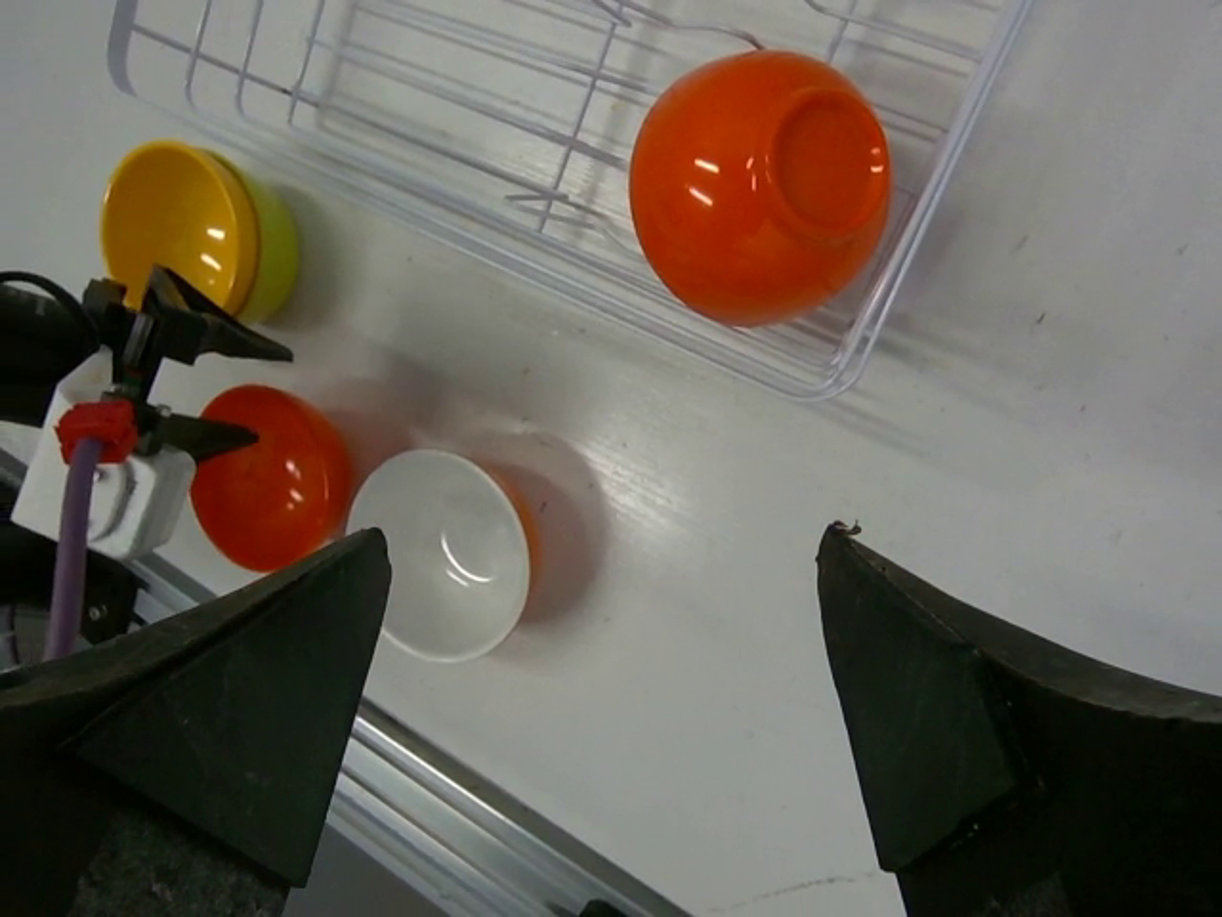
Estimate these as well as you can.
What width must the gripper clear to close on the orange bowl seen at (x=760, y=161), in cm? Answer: The orange bowl seen at (x=760, y=161): about 9.9 cm.
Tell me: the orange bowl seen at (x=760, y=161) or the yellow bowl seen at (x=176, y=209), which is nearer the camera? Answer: the orange bowl
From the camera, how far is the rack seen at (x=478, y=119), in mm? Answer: It's 430 mm away.
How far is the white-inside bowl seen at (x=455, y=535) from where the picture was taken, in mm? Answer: It's roughly 461 mm from the lens.
